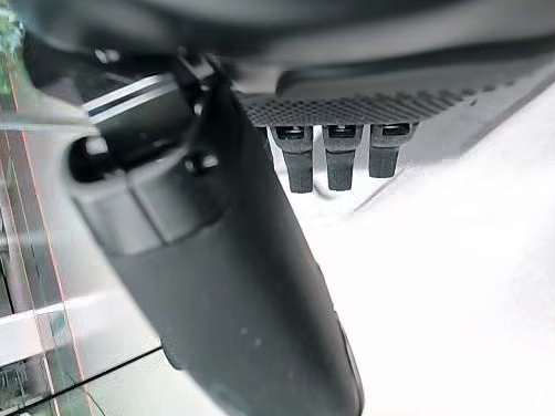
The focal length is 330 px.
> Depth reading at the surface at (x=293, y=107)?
about 0.079 m
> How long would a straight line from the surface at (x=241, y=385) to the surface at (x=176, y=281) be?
about 0.035 m
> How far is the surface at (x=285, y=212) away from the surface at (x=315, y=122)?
about 0.032 m
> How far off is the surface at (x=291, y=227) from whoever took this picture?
about 0.075 m
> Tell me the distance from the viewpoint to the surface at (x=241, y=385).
about 0.076 m
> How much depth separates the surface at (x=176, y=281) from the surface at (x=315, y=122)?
about 0.034 m
